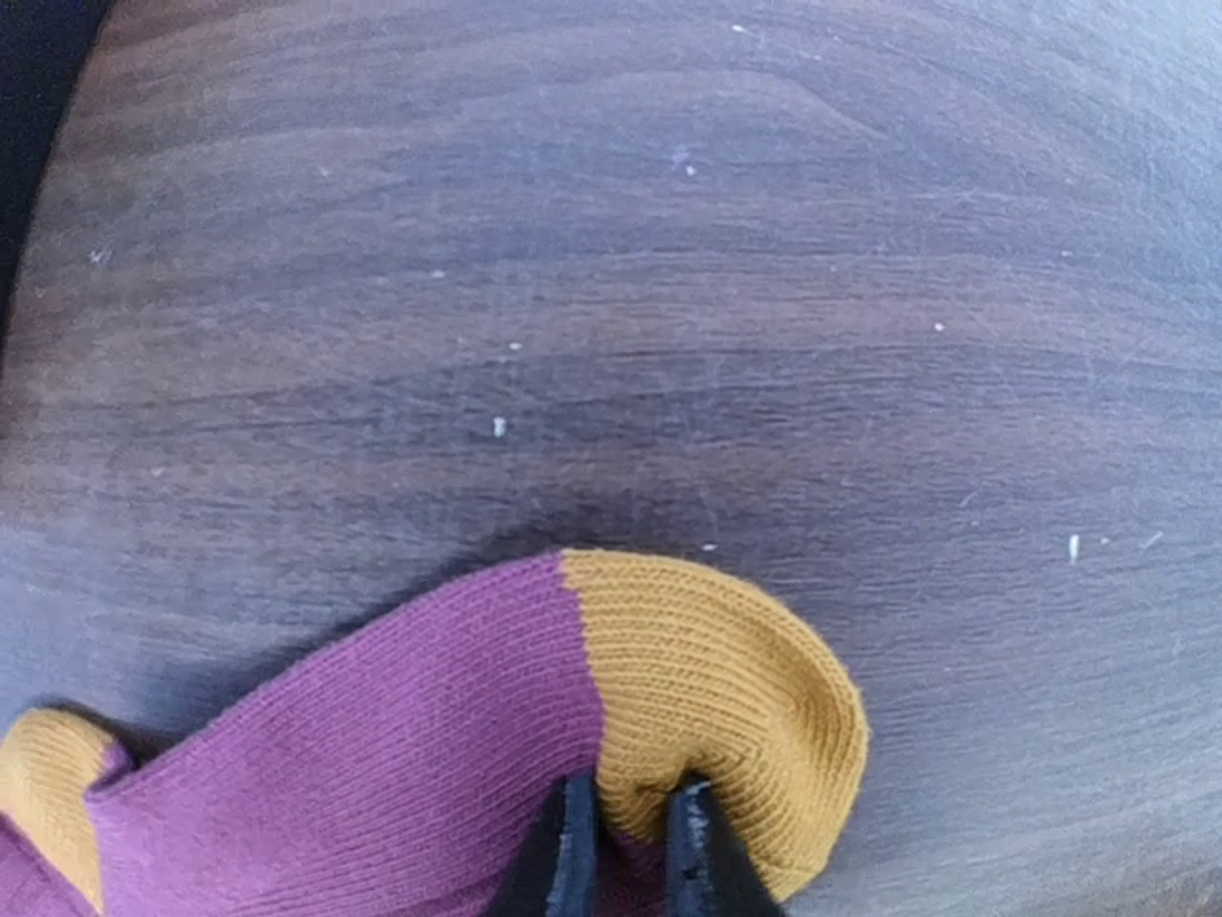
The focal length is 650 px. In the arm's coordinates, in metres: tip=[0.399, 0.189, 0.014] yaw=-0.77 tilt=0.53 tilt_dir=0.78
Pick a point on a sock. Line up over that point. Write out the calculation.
Sock: pixel (375, 784)
Spot straight below the gripper: (631, 801)
Error right in the image: about -0.040 m
Error up in the image: about 0.003 m
Image right, in the arm's axes = (cos(yaw), sin(yaw)) = (cos(-0.77), sin(-0.77)) = (0.718, -0.696)
Image up, in the arm's axes = (-sin(yaw), cos(yaw)) = (0.696, 0.718)
Move = error right * image right + error up * image up = -0.040 * (0.718, -0.696) + 0.003 * (0.696, 0.718) = (-0.027, 0.030) m
New position = tip + move = (0.399, 0.189) + (-0.027, 0.030) = (0.372, 0.219) m
Distance to move = sqrt((-0.027)^2 + 0.030^2) = 0.040 m
Already lined up (within 0.02 m)? 0.040 >= 0.02, so no
